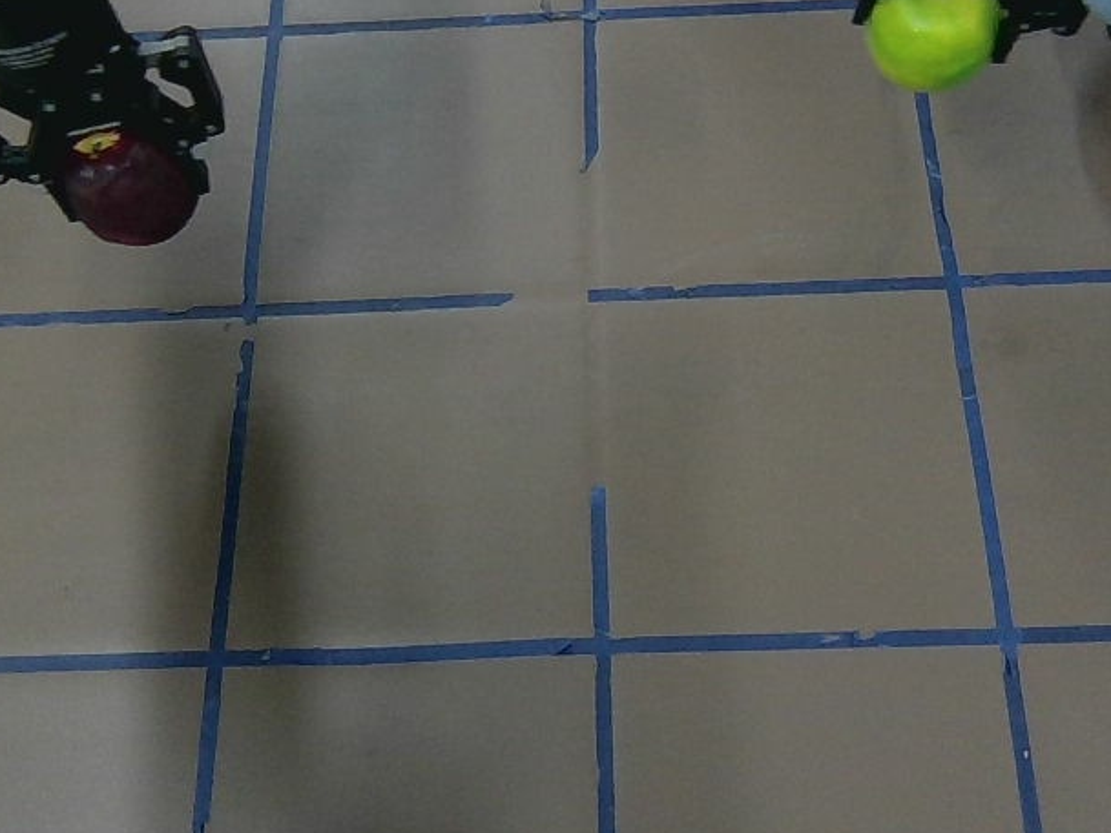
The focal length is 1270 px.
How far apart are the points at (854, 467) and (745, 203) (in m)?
0.205
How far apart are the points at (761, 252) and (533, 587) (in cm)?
28.2
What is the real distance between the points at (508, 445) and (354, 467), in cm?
10.2
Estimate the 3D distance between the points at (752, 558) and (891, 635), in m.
0.095
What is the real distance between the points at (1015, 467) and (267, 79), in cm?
61.1
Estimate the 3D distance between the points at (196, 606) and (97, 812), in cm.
13.0
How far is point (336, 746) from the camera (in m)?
0.772
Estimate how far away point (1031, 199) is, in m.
0.899
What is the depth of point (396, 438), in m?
0.848
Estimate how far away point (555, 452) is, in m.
0.838
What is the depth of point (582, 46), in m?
0.977
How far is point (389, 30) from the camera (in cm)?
98.7
